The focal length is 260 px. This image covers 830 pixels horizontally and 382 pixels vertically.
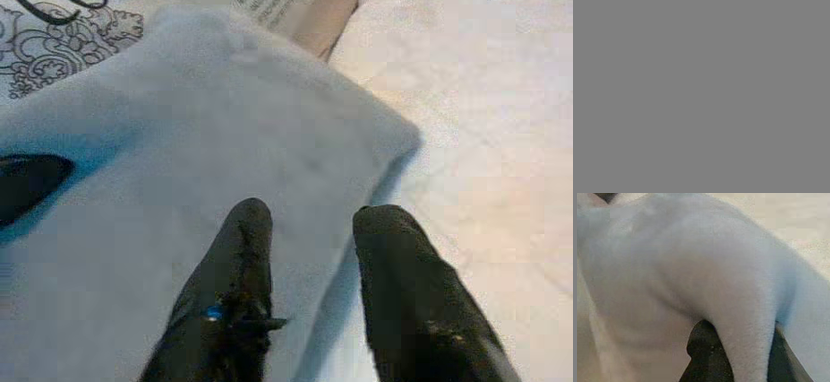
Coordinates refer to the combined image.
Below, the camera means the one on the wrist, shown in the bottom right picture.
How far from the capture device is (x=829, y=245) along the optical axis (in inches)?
16.14

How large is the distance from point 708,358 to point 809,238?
0.42m

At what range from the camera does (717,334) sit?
70 millimetres

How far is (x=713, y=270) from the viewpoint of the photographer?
0.08m

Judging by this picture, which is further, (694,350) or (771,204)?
(771,204)

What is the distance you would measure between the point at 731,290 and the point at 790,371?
2.7 cm

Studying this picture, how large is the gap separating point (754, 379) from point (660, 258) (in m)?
0.07

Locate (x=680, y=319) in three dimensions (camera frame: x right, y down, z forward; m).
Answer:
(-0.009, 0.013, 0.105)

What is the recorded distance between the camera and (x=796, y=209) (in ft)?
1.68

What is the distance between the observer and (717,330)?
0.07 m

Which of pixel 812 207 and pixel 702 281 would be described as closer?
pixel 702 281

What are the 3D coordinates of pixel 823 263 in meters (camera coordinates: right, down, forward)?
(0.178, -0.035, 0.387)

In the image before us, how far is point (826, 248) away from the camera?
0.41 meters

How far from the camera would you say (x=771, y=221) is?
513mm

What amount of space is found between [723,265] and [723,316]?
0.02m

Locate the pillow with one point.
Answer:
[746,344]

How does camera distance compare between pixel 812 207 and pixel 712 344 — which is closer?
pixel 712 344

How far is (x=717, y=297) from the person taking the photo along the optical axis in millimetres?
75
